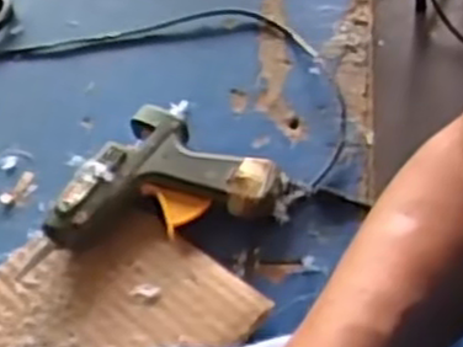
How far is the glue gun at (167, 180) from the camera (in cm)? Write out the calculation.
Opposite edges: (47, 214), (288, 187)
Actual size: about 14.7 cm
Size in pixels = sqrt((288 - 47)^2 + (214 - 187)^2) = 243 px
Focal length: about 860 px
Distance from the camera = focal length * actual size / size in pixels = 860 * 14.7 / 243 = 52.0 cm
